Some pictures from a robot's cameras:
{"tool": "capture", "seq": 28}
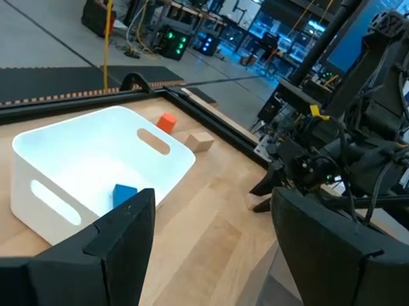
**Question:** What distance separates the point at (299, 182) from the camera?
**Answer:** 0.487 metres

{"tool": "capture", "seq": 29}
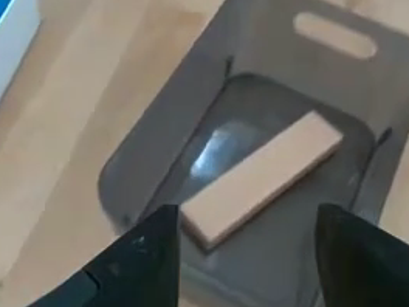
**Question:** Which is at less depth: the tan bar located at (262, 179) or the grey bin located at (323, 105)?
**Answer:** The tan bar

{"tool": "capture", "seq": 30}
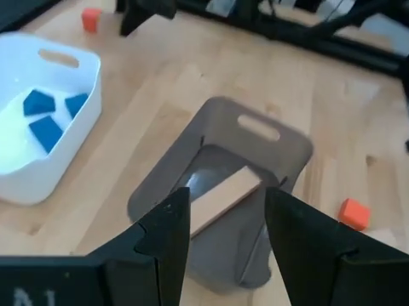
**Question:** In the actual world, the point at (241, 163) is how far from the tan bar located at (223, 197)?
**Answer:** 0.070 metres

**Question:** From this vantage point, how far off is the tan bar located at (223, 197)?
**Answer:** 0.333 metres

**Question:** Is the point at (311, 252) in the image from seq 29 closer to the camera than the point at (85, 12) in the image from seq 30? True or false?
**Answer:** True

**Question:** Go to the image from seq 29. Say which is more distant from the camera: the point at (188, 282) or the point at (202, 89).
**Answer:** The point at (202, 89)

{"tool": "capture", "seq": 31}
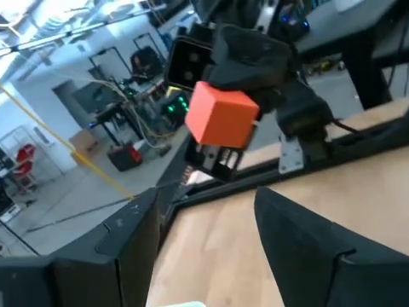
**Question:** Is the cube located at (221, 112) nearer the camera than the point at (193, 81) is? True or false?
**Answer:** True

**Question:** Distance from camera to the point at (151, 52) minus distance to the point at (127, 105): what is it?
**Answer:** 0.989 metres

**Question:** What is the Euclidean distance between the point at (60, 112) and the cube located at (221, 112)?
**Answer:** 5.791 metres

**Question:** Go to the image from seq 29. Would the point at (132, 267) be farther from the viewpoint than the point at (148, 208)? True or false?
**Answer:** False

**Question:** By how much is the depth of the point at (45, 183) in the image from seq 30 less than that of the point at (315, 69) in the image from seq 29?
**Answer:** 0.065 metres

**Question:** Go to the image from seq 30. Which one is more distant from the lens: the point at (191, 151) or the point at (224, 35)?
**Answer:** The point at (224, 35)

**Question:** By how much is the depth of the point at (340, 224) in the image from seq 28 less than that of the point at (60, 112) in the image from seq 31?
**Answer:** 5.089 metres

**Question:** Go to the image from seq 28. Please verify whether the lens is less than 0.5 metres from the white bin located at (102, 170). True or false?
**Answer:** True

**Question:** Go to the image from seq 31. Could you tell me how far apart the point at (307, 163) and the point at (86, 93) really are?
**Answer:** 4.164 metres

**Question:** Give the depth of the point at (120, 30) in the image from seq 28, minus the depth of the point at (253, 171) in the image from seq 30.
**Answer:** 3.407 metres

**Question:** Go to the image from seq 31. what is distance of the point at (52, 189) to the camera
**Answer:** 5.236 metres

